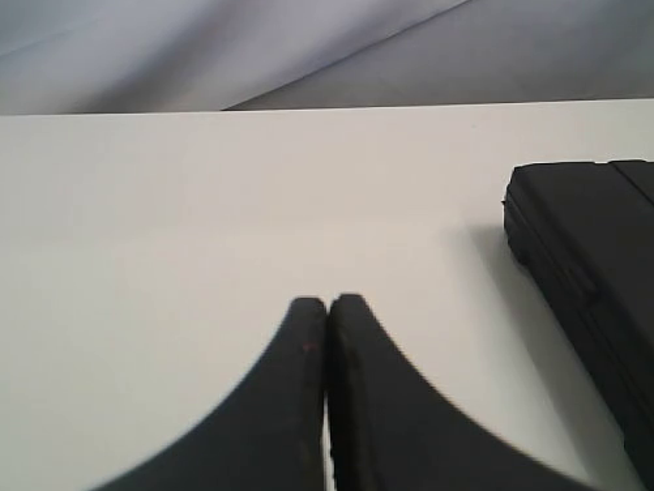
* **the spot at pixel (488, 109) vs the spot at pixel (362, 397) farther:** The spot at pixel (488, 109).
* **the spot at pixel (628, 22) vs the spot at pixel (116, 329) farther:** The spot at pixel (628, 22).
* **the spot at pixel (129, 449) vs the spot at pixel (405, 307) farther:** The spot at pixel (405, 307).
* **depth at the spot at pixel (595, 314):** 14 in.
